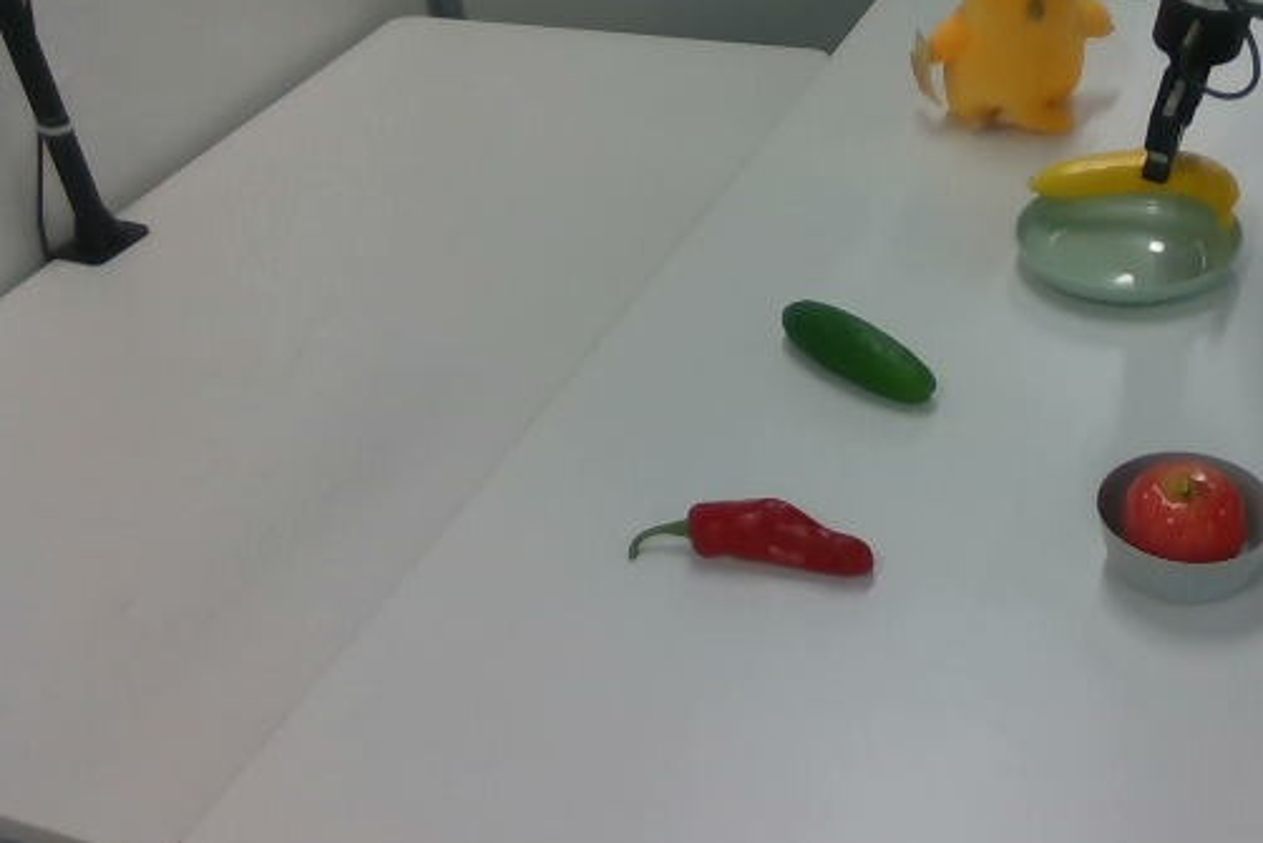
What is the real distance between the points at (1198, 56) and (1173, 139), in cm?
7.3
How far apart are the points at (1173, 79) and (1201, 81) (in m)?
0.031
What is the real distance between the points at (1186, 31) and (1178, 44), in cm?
1.3
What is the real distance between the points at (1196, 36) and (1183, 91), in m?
0.051
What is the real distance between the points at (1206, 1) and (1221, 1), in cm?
1.2
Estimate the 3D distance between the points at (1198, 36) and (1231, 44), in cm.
3.0
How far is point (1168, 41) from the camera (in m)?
1.265
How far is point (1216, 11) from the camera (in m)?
1.251
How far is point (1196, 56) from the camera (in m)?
1.259
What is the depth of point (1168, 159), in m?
1.349
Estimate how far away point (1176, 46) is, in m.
1.262
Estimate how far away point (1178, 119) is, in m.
1.270
